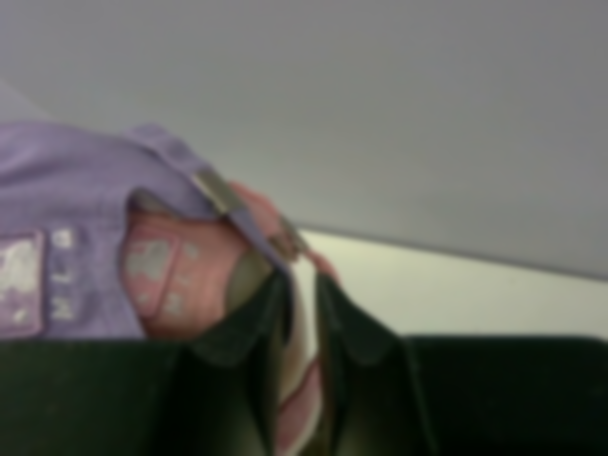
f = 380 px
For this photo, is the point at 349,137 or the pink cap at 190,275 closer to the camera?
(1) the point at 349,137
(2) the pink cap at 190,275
(2)
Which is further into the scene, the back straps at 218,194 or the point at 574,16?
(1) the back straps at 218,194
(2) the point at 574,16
(2)
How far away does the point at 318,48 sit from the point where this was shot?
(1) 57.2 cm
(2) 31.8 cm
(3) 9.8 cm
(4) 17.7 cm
(2)
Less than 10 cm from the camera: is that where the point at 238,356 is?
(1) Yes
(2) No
(1)
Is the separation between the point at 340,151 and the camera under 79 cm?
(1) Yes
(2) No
(1)
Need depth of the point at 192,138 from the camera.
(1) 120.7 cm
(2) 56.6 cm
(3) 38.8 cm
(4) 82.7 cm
(2)
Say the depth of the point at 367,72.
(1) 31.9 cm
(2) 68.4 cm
(1)
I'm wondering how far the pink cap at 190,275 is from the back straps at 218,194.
3.1 cm.
